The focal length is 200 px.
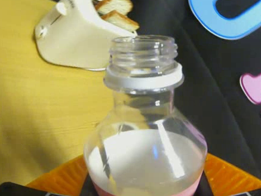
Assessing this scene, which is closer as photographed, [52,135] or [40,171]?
[40,171]

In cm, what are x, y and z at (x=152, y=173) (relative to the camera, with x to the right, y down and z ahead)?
(0.9, 3.9, 8.2)

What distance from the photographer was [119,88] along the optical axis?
82 mm

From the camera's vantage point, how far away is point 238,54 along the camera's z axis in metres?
0.540

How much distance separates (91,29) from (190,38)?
15.14 inches

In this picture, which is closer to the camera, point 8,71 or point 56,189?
point 56,189

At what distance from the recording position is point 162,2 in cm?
64.0

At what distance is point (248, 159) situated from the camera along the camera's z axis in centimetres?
55.1

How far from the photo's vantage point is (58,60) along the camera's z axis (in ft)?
1.388

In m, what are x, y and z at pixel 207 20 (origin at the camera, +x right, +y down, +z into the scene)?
(0.258, -0.296, 0.572)

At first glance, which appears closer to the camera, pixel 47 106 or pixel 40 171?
pixel 40 171

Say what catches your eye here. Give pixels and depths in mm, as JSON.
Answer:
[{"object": "cream toaster", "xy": [76, 36], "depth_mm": 366}, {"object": "bottle", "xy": [145, 146], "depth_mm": 85}, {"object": "pale yellow wooden table", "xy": [2, 27], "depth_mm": 359}]

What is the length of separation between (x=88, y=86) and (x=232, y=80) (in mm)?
435

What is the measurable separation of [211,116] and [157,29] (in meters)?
0.400

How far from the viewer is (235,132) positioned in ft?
1.868

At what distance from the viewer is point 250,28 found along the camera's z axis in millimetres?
506

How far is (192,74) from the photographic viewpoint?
0.621 meters

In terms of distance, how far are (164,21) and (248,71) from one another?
1.171 ft
